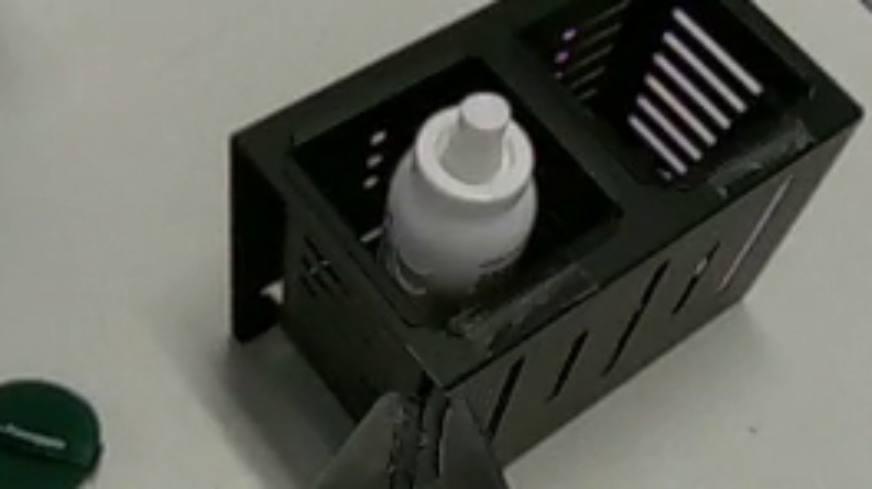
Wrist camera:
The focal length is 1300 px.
Q1. Which way along the image's horizontal axis does the black slotted organizer at [701, 90] need to go to meet the white bottle? Reply with left or right.
A1. Left.

Q2. Which way in the image, up or down, should the robot move the white bottle to put it at the black slotted organizer at [701, 90]?
A2. Up.

Q3. width of the white bottle more than 9.9 cm? (Y/N)
A3. N.

